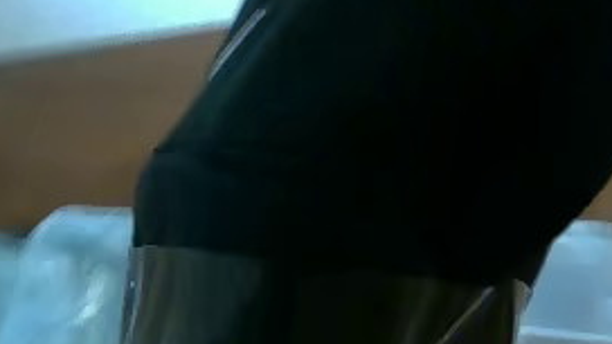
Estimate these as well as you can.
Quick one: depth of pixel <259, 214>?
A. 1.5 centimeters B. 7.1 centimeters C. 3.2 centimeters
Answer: B
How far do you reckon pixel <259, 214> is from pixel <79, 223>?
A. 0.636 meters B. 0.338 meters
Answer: A
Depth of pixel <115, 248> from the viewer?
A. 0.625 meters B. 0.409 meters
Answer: A
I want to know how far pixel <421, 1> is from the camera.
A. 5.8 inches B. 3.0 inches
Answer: B
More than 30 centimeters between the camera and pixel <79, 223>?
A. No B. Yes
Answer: B
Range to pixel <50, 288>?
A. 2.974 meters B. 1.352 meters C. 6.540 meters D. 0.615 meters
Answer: D
